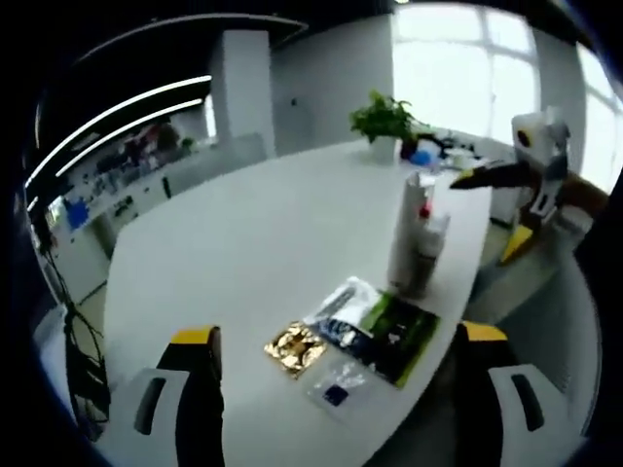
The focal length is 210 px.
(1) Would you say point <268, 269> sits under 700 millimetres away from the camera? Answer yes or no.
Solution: Yes.
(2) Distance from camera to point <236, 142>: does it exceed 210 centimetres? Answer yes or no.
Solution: No.
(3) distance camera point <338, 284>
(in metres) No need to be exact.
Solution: Approx. 0.33 metres.
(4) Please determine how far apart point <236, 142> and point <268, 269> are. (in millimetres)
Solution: Approx. 1691 millimetres.
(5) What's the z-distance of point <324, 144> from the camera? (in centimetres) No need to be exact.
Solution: Approx. 277 centimetres.
